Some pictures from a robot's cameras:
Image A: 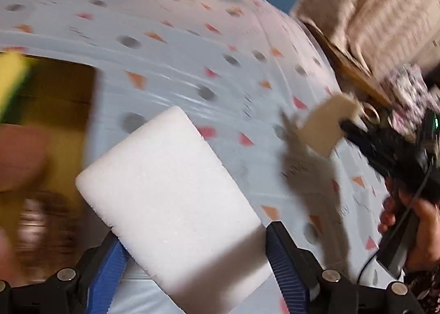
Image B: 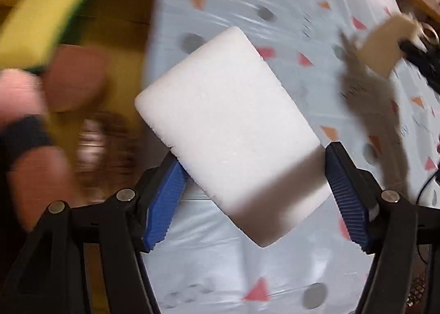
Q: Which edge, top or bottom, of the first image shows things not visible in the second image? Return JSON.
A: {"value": "top"}
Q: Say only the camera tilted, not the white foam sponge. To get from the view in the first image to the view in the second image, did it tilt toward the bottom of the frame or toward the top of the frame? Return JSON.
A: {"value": "toward the bottom of the frame"}
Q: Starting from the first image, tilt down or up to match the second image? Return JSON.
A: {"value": "down"}
